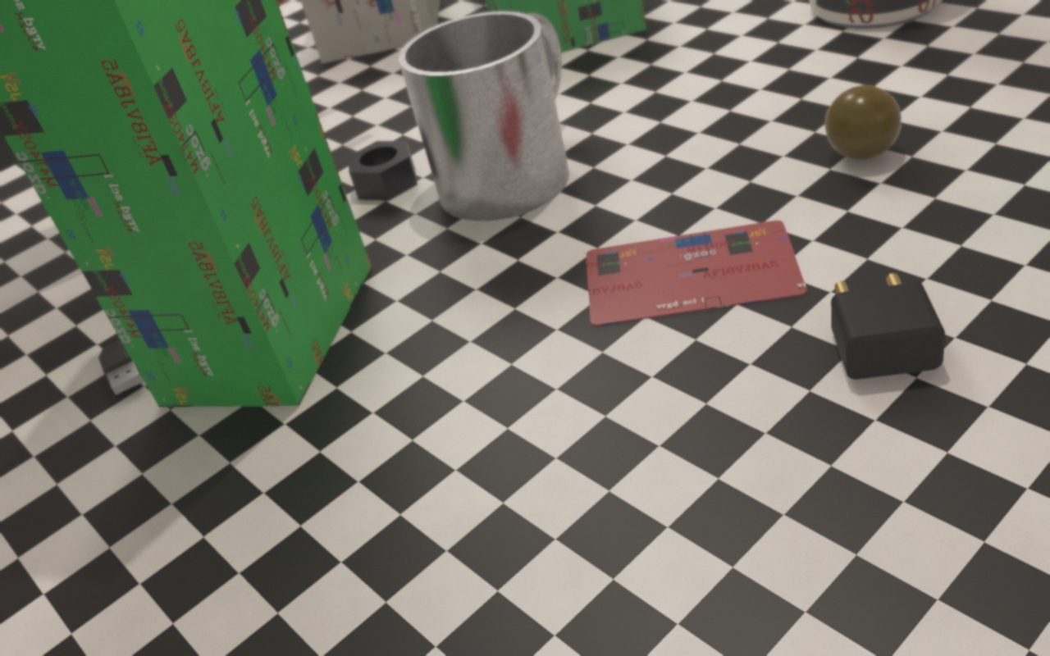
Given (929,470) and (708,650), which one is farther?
(929,470)

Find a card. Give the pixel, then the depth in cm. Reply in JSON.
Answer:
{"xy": [692, 273], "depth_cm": 42.2}

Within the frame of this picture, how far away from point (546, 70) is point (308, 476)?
0.217 metres

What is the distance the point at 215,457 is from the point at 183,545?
0.141 ft

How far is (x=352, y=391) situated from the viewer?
407 mm

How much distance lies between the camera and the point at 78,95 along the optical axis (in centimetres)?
32.9

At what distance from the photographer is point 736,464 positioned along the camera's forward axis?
33.6 cm

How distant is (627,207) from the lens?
0.473 metres

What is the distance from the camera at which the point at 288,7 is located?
79.8cm

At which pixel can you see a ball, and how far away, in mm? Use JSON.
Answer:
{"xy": [863, 122], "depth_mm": 443}

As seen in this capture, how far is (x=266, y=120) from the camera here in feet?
1.270

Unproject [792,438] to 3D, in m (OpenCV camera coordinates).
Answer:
(0.090, 0.037, 0.341)

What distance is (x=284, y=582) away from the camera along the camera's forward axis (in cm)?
33.5

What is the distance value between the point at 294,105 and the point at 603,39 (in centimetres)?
27.3

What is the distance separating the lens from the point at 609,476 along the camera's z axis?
1.127 ft

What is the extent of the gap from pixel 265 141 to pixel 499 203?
0.129 m

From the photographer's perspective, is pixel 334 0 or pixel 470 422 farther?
pixel 334 0

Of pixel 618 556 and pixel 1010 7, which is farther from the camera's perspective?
pixel 1010 7

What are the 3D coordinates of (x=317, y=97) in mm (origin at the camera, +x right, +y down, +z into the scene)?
(-132, -147, 647)
